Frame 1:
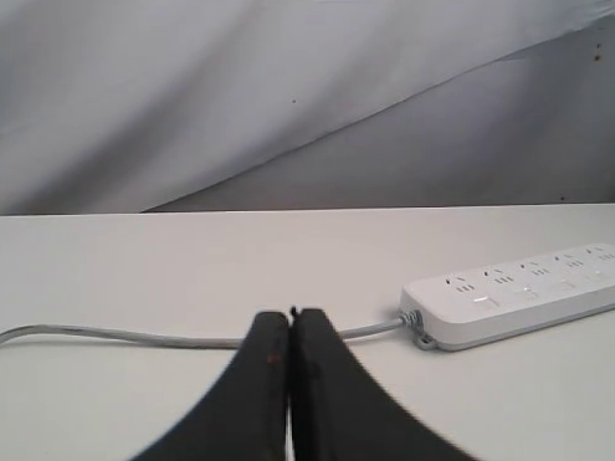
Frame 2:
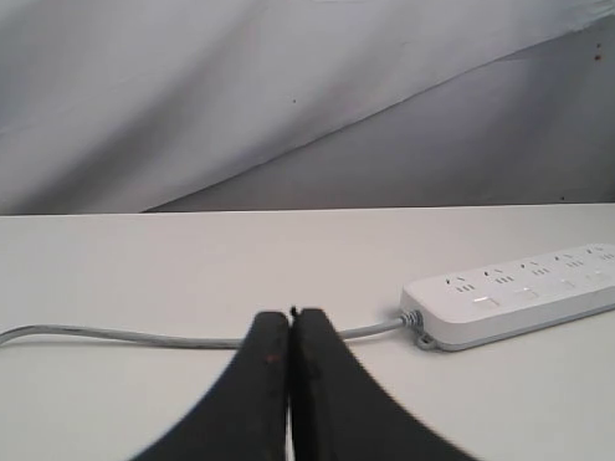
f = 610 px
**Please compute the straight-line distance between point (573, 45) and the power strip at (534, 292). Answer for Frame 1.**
Around 0.741 m

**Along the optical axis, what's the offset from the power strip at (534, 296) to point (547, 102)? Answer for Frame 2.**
Around 0.607 m

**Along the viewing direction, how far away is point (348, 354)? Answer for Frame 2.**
Around 0.095 m

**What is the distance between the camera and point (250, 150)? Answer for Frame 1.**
Around 1.016 m

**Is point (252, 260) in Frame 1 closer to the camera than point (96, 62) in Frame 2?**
Yes

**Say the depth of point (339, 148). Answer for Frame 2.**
Around 1.061 m

